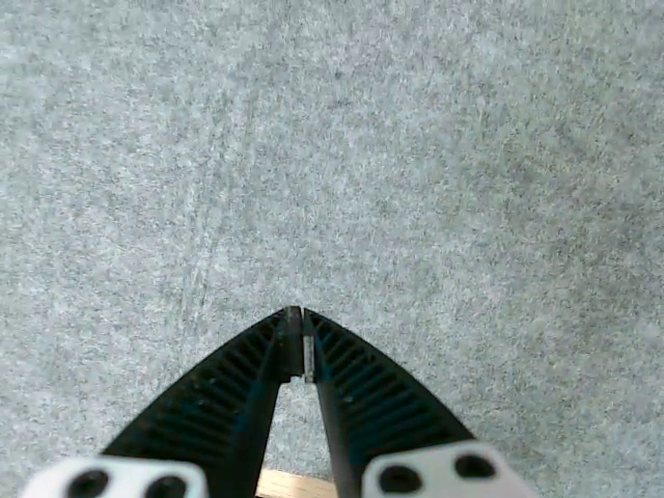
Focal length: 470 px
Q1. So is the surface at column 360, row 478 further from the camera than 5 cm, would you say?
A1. yes

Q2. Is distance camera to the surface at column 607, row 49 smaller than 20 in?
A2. yes

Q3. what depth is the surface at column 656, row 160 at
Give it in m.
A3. 0.25 m

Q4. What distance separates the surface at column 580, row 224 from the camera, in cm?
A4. 25 cm

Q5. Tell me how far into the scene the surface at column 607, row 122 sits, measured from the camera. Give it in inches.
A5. 10 in

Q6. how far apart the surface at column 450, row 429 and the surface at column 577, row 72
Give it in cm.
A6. 22 cm

